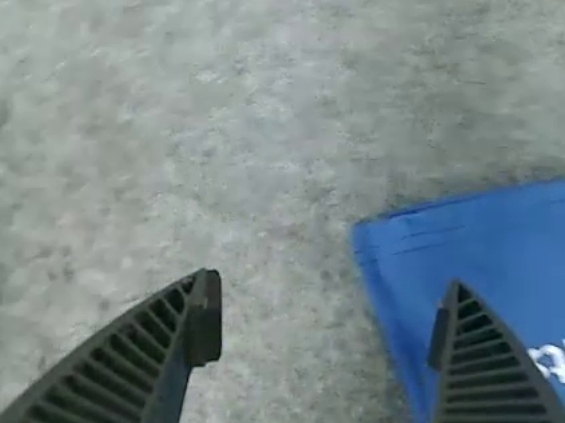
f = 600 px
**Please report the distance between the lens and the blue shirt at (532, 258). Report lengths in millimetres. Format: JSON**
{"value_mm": 284}

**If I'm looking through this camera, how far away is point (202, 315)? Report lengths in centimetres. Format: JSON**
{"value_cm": 12.1}

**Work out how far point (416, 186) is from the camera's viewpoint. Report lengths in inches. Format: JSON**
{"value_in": 12.3}

